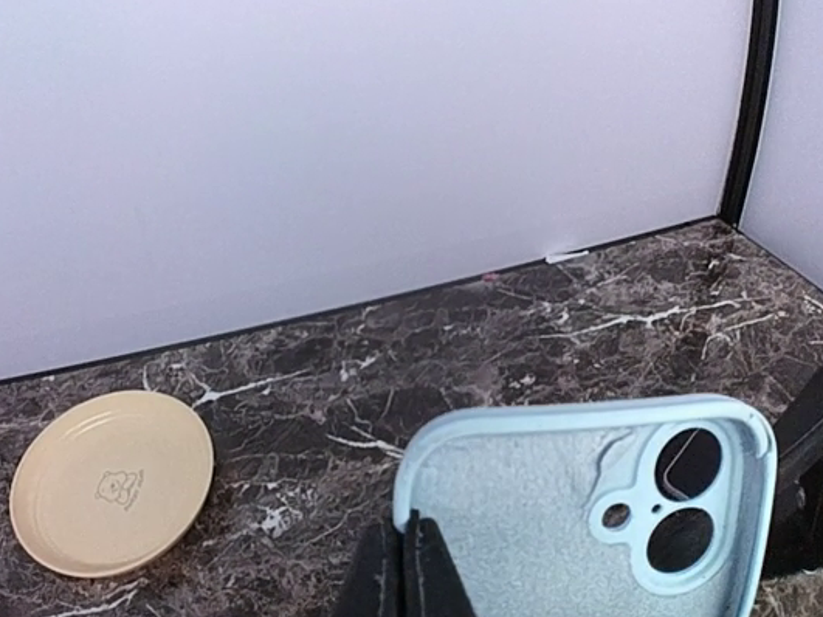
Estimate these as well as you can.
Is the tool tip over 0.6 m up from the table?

no

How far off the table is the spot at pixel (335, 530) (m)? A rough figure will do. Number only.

0.00

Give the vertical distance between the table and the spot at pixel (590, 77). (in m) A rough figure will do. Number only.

0.22

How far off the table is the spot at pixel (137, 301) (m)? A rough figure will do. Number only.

0.05

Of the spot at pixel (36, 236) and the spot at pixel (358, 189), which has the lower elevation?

spot at pixel (358, 189)

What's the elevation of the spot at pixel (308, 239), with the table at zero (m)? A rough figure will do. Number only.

0.08

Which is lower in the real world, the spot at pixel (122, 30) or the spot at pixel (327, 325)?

spot at pixel (327, 325)

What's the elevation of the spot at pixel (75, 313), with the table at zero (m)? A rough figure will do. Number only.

0.06

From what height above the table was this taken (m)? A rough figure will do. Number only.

0.37

